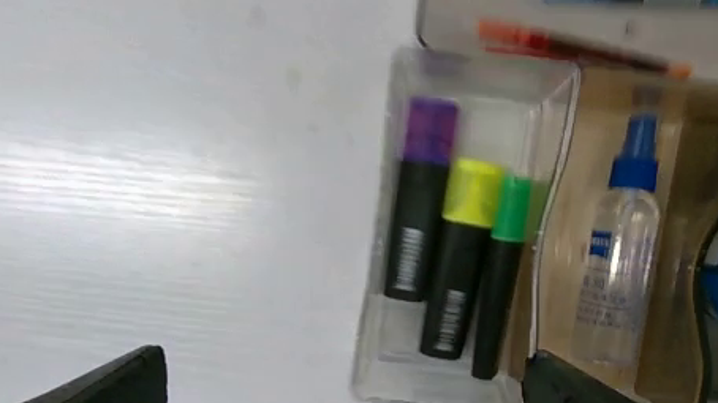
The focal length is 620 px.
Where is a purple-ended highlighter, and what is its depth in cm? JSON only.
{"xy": [416, 199], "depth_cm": 31.9}
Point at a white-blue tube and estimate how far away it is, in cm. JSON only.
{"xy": [617, 247], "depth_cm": 30.9}
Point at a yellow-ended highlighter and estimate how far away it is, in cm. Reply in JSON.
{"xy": [462, 258], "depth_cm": 32.1}
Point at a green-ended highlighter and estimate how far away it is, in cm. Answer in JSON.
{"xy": [498, 272], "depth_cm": 31.6}
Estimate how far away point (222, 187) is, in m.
0.338
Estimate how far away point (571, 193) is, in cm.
33.5
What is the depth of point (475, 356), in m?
0.331
